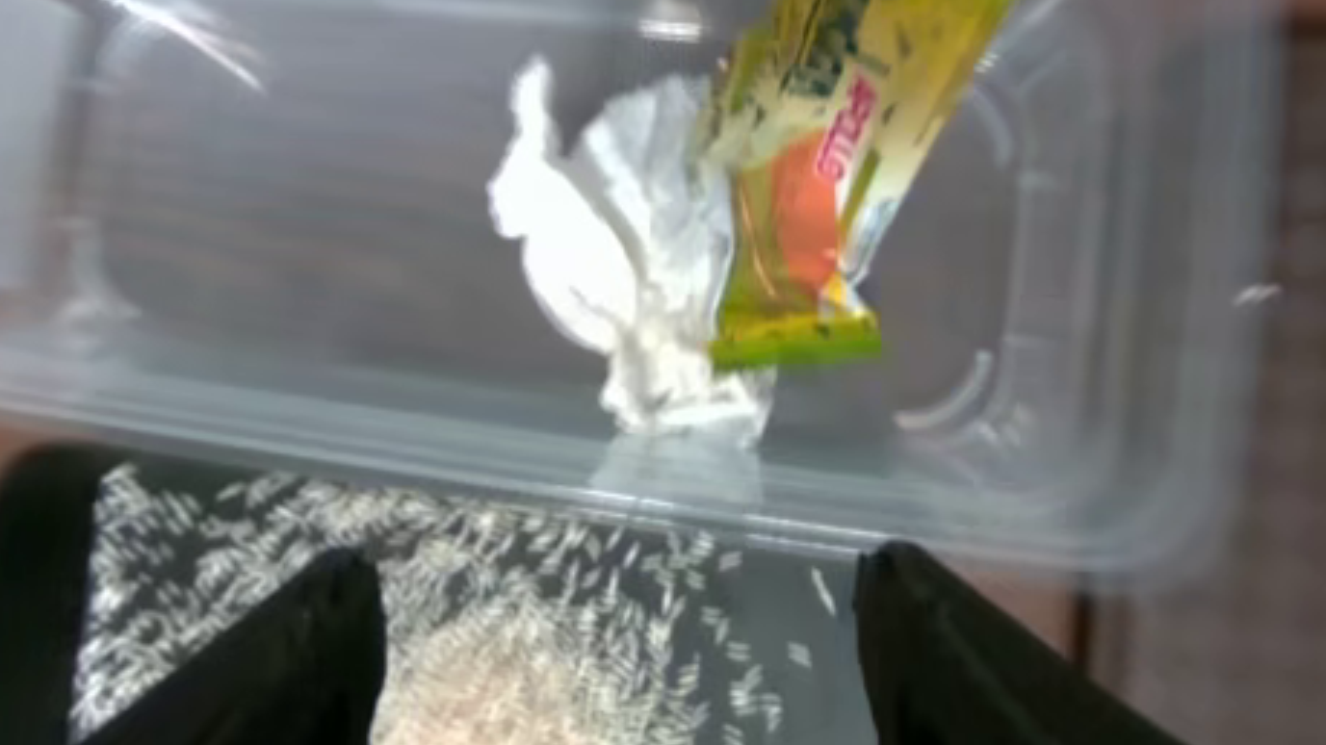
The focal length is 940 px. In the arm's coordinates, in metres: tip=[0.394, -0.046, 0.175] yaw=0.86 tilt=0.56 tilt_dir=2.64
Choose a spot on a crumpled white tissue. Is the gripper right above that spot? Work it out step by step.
Crumpled white tissue: pixel (619, 275)
Going straight down, the gripper lands at: (677, 442)
Offset right in the image ≈ -0.014 m
Offset up in the image ≈ 0.042 m
Image right, in the arm's axes = (cos(yaw), sin(yaw)) = (cos(0.86), sin(0.86)) = (0.652, 0.758)
Image up, in the arm's axes = (-sin(yaw), cos(yaw)) = (-0.758, 0.652)
Move = offset right × image right + offset up × image up = -0.014 × (0.652, 0.758) + 0.042 × (-0.758, 0.652) = (-0.041, 0.017) m
Goal = tip + move = (0.394, -0.046) + (-0.041, 0.017) = (0.353, -0.029) m
Length of the move = √((-0.041)² + 0.017²) = 0.044 m
Lined up (within 0.02 m)? 0.044 ≥ 0.02, so no
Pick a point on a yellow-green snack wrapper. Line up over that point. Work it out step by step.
Yellow-green snack wrapper: pixel (853, 116)
Going straight down, the gripper lands at: (677, 442)
Offset right in the image ≈ 0.043 m
Offset up in the image ≈ 0.079 m
Image right, in the arm's axes = (cos(yaw), sin(yaw)) = (cos(0.86), sin(0.86)) = (0.652, 0.758)
Image up, in the arm's axes = (-sin(yaw), cos(yaw)) = (-0.758, 0.652)
Move = offset right × image right + offset up × image up = 0.043 × (0.652, 0.758) + 0.079 × (-0.758, 0.652) = (-0.032, 0.084) m
Goal = tip + move = (0.394, -0.046) + (-0.032, 0.084) = (0.362, 0.038) m
Length of the move = √((-0.032)² + 0.084²) = 0.090 m
Lined up to begin with (within 0.02 m)? 0.090 ≥ 0.02, so no
